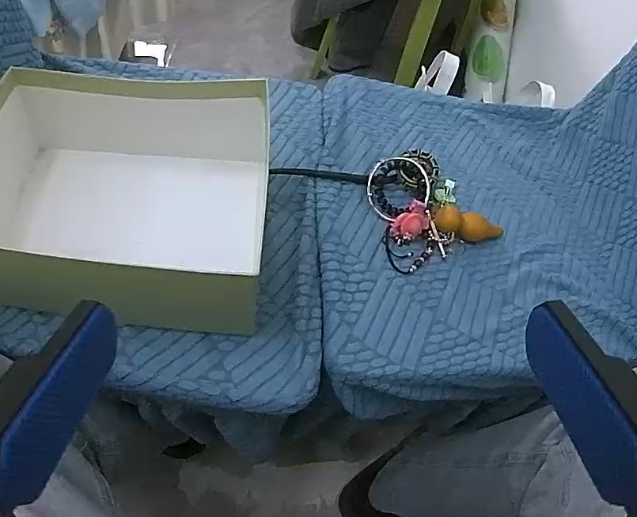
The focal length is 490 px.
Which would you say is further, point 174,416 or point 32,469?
point 174,416

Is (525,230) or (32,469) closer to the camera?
(32,469)

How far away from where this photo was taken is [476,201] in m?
0.51

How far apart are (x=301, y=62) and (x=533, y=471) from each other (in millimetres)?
1096

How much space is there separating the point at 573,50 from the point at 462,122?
1.303 feet

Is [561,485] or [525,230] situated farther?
[525,230]

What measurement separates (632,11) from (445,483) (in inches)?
28.78

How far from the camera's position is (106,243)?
15.97 inches

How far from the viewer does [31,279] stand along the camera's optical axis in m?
0.30

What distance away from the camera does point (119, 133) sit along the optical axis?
422 millimetres

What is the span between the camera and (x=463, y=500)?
498 mm

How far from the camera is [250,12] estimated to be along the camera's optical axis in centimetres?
126.7

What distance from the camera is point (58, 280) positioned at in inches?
11.89

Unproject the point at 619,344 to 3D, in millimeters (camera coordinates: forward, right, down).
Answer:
(455, 324, 109)

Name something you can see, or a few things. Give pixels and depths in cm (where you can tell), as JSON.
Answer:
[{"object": "orange gourd pendant", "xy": [473, 227], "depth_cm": 46.4}, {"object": "black cable", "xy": [319, 173]}, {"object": "open pale green box", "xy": [113, 189], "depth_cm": 43.3}]

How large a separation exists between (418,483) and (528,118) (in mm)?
507

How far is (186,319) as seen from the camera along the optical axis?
1.161ft

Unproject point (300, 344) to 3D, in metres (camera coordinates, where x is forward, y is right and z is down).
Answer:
(0.387, -0.014, 0.069)
